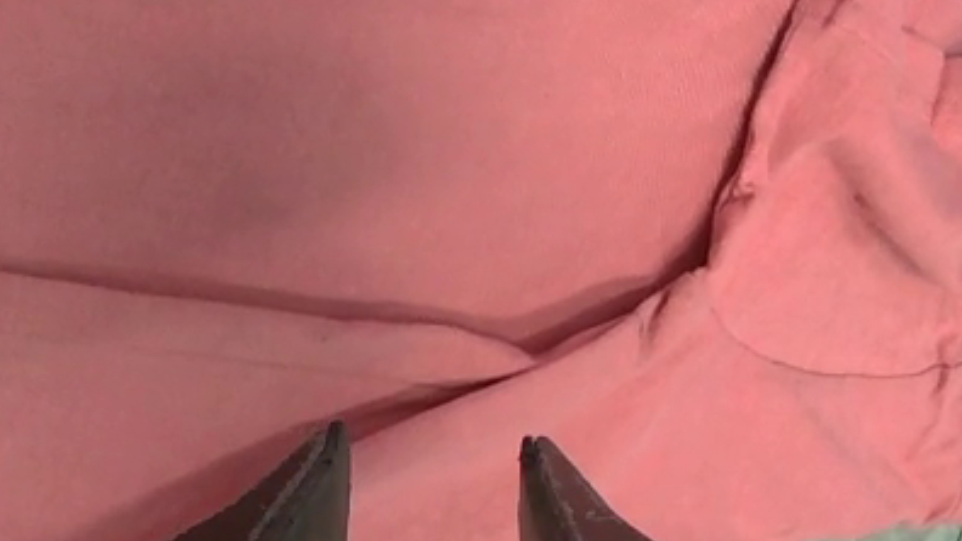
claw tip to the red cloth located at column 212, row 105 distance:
8.0cm
